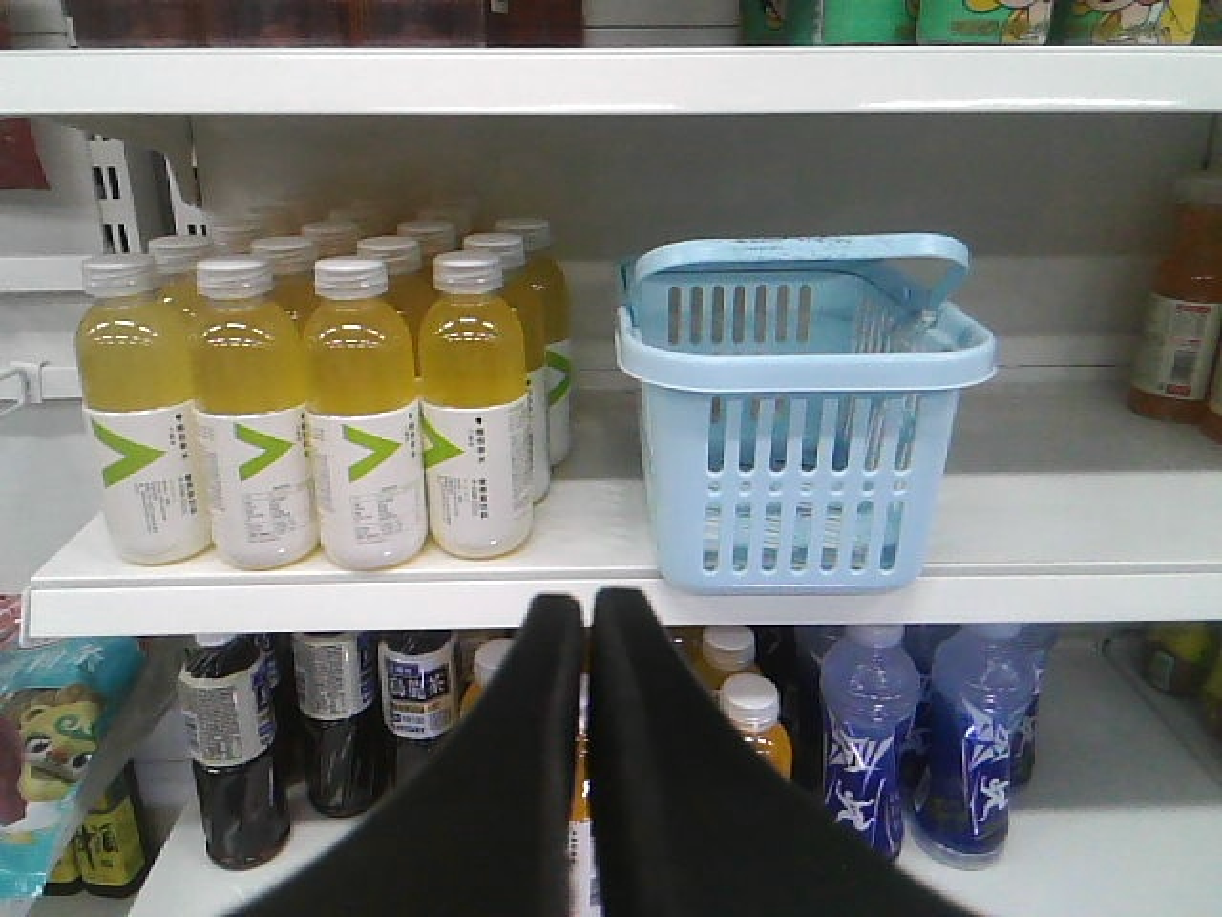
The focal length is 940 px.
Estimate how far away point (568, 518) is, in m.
0.64
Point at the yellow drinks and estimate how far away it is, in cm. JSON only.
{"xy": [363, 400], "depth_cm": 53.4}
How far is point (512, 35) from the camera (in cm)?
64.0
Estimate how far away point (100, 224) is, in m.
0.83
